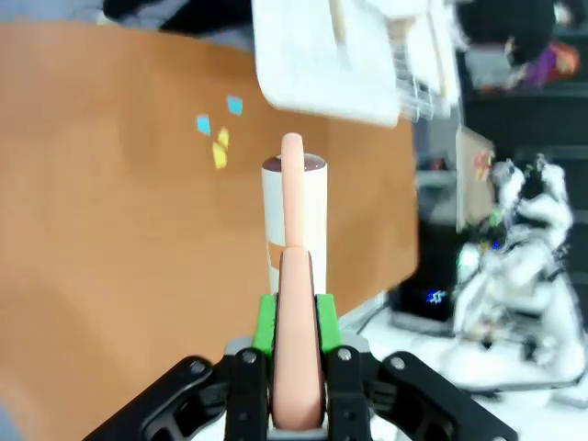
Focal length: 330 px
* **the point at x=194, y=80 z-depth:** 0.466 metres
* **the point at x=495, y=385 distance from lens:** 0.706 metres
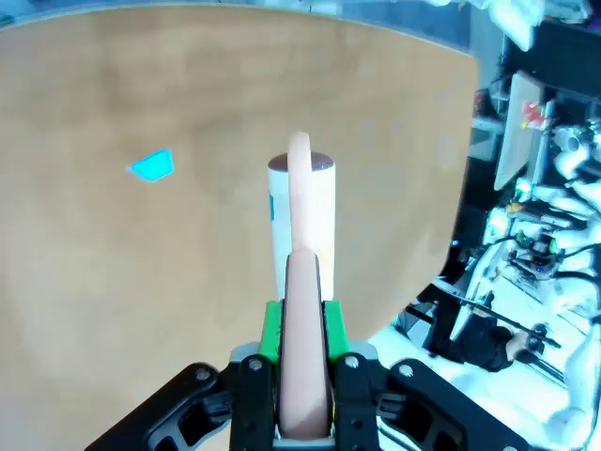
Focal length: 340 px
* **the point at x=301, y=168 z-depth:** 0.163 metres
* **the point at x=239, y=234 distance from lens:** 0.334 metres
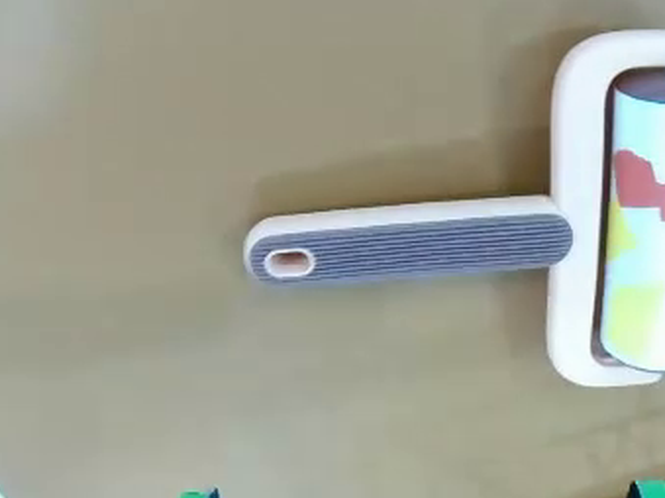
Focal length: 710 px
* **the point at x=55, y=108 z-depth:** 0.232 metres
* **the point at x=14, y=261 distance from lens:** 0.258 metres
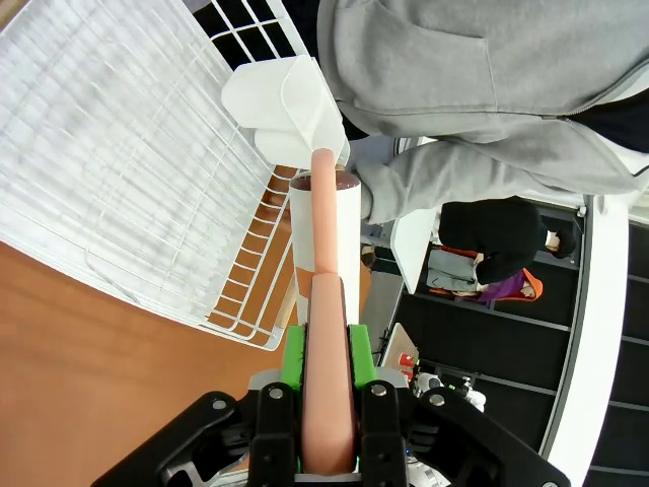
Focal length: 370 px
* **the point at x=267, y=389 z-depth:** 0.103 metres
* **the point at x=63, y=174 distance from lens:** 0.281 metres
